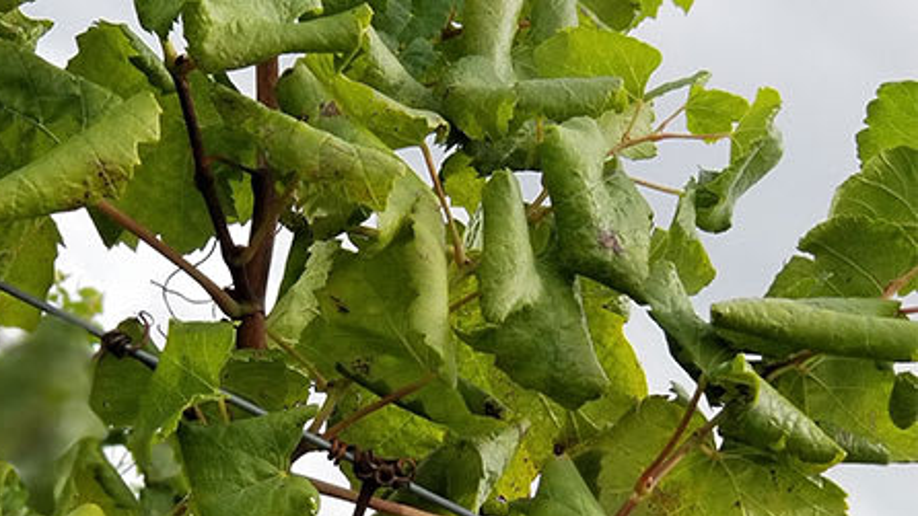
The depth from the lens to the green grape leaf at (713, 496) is 0.98 metres.
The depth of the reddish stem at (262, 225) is 0.97 metres.
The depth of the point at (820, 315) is 0.93 metres.
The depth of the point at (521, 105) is 0.92 metres.
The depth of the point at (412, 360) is 0.93 metres.
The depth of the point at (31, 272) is 1.02 metres.
